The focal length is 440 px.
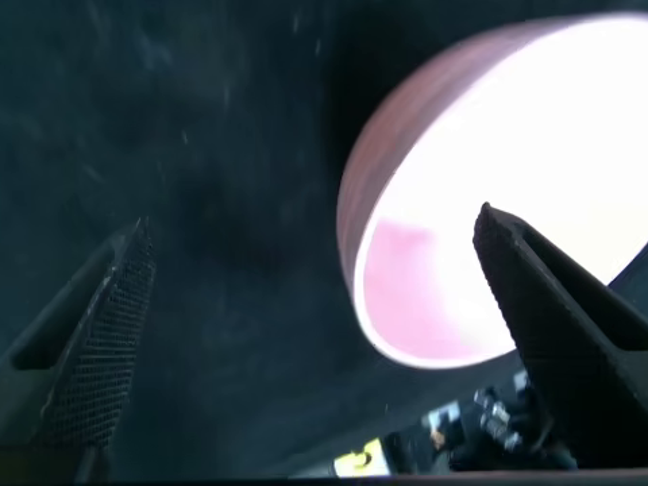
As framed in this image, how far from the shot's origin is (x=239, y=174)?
189 millimetres

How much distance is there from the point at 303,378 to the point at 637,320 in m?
0.231

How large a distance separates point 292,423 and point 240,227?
0.176m

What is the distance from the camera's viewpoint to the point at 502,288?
11.3cm

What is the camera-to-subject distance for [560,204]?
220 mm

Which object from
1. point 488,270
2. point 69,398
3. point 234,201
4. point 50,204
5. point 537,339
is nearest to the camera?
point 69,398

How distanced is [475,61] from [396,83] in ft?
0.195

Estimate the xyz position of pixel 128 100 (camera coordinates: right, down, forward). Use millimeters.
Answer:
(-72, -52, 153)

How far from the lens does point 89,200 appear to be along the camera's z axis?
17.2cm

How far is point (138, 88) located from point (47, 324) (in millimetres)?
105

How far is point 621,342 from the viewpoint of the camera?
0.280 ft

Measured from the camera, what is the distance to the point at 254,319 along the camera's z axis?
0.245 meters

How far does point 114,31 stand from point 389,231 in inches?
5.62

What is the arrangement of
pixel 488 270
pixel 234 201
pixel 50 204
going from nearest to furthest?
pixel 488 270 → pixel 50 204 → pixel 234 201

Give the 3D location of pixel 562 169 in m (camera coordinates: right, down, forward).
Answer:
(0.110, -0.034, 0.213)

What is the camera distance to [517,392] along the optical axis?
18.00 inches

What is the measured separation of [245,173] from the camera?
190 millimetres

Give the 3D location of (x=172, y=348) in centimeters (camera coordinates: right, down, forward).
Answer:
(-8.4, 5.9, 23.4)

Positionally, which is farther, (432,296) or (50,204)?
(432,296)

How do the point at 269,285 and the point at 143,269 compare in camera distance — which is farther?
the point at 269,285

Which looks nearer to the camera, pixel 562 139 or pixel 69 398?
pixel 69 398

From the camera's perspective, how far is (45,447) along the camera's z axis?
0.202 ft

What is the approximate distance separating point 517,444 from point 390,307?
1.154ft
